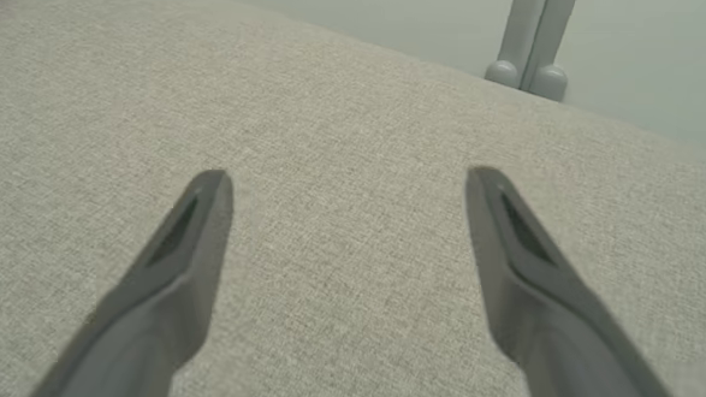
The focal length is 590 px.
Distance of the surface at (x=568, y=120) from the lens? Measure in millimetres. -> 398
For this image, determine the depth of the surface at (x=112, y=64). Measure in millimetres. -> 367
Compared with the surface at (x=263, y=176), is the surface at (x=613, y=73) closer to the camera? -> no
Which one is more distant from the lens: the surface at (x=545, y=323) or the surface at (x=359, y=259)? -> surface at (x=359, y=259)
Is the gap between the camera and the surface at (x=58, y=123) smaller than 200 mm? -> no
